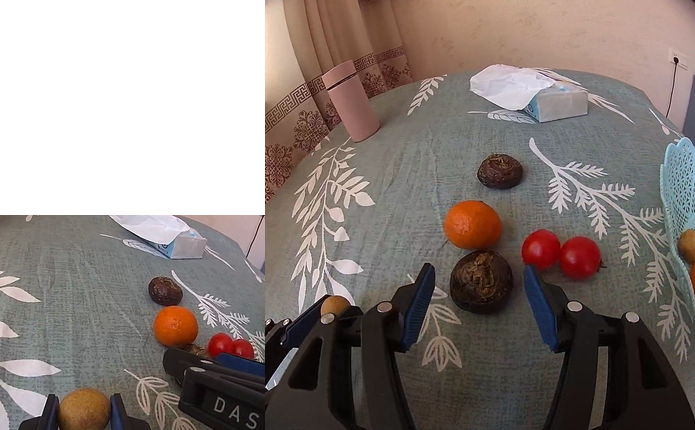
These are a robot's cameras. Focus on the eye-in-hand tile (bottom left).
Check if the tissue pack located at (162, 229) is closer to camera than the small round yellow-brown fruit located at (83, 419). no
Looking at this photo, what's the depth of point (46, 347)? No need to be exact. 16 centimeters
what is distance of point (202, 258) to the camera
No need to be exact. 41 centimeters
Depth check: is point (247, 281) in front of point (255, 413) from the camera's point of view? no
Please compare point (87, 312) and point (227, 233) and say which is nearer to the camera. point (87, 312)
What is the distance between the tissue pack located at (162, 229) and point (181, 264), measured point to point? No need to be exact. 6 centimeters
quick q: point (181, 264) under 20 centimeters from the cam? no
